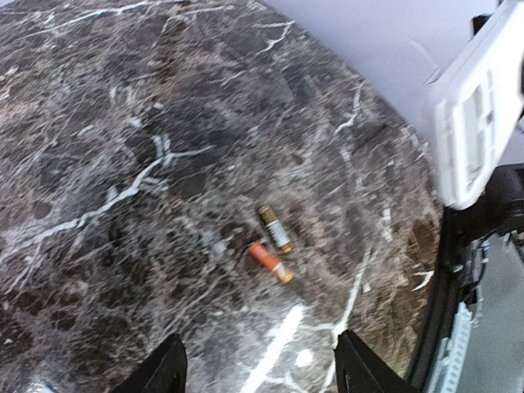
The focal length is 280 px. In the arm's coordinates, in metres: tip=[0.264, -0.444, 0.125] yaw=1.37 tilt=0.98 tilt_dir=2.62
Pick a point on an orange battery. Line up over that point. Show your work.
Orange battery: pixel (257, 250)
Where the gripper would land: (197, 339)
Offset right in the image ≈ 0.044 m
Offset up in the image ≈ 0.072 m
Image right, in the arm's axes = (cos(yaw), sin(yaw)) = (cos(1.37), sin(1.37)) = (0.199, 0.980)
Image up, in the arm's axes = (-sin(yaw), cos(yaw)) = (-0.980, 0.199)
Move = offset right × image right + offset up × image up = 0.044 × (0.199, 0.980) + 0.072 × (-0.980, 0.199) = (-0.062, 0.057) m
Goal = tip + move = (0.264, -0.444) + (-0.062, 0.057) = (0.202, -0.387) m
Distance to move = √((-0.062)² + 0.057²) = 0.084 m
Lined up before the move (within 0.02 m)? 0.084 ≥ 0.02, so no
